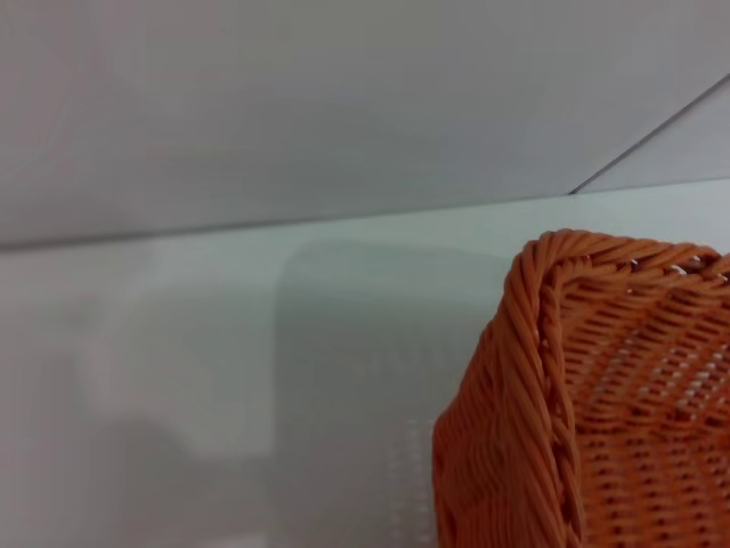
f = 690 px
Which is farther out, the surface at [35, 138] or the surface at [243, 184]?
The surface at [243, 184].
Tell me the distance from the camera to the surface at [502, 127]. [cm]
31.6cm.
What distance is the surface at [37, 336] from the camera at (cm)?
30.3cm.
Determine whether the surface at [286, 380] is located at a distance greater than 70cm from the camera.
No.
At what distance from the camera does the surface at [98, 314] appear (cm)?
31.4cm.
